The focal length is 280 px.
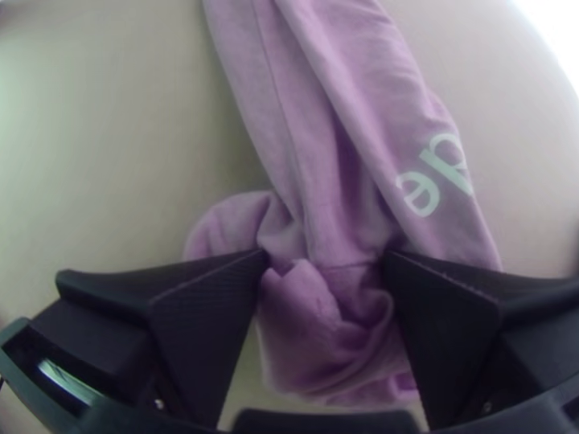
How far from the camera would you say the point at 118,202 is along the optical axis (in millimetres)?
138

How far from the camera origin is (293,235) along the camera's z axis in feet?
0.349

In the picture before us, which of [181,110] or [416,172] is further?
[181,110]

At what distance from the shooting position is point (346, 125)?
10.3 centimetres

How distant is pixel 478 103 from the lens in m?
0.170

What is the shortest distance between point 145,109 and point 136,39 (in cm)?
6.0

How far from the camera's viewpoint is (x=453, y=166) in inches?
3.43

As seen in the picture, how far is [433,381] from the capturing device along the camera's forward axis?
0.064 m

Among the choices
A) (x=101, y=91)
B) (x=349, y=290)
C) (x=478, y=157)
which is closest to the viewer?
(x=349, y=290)

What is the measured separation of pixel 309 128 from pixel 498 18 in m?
0.309

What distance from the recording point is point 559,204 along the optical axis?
0.180m

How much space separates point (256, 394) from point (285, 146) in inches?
5.58

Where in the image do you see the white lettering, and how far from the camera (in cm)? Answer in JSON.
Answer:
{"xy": [449, 172], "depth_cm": 8.8}

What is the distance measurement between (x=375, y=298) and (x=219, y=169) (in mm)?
102

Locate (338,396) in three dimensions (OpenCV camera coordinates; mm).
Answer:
(19, 85, 108)

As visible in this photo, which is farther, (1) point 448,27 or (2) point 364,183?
(1) point 448,27

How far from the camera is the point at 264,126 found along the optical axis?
0.113m

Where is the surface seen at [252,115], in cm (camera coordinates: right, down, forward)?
(-1.7, -4.4, 11.6)
